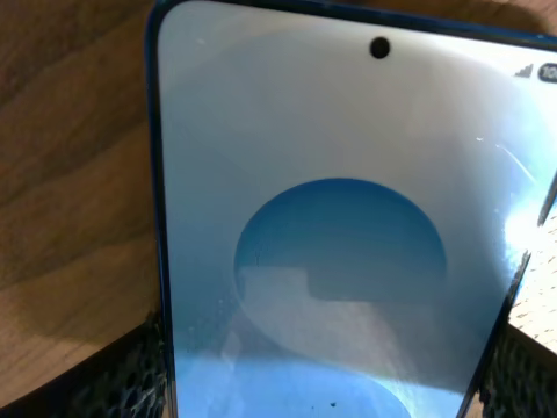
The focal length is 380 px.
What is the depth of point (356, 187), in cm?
7.2
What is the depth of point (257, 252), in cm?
7.9
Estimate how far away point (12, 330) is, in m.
0.10
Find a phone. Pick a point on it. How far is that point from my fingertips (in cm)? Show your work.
Where the fingertips would meet: at (324, 342), depth: about 9.5 cm
Phone: at (369, 131), depth: about 6.8 cm
Ahead = object depth - fingertip depth = 6.8 - 9.5 = -2.7 cm
Right of the fingertips: about 0.8 cm
Down from the fingertips: about -4.8 cm
Distance = sqrt(ahead^2 + right^2 + down^2) = sqrt((-2.7)^2 + 0.8^2 + (-4.8)^2) = 5.6 cm
